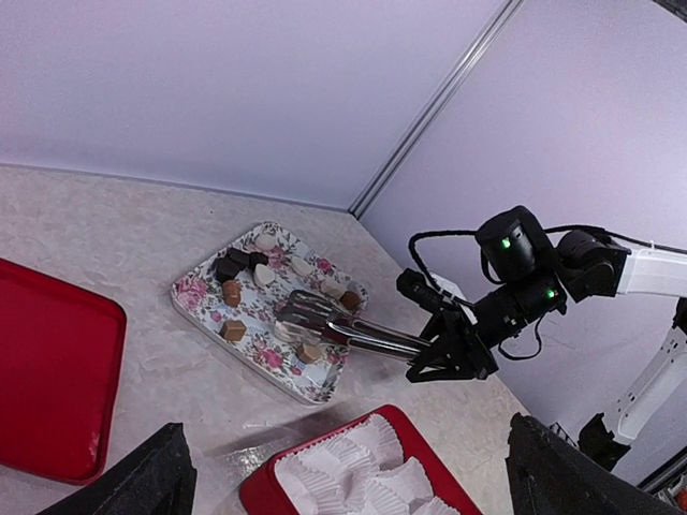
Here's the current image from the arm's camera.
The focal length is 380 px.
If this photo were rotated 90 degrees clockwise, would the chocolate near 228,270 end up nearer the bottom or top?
top
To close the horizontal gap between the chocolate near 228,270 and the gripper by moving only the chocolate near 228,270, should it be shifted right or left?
right
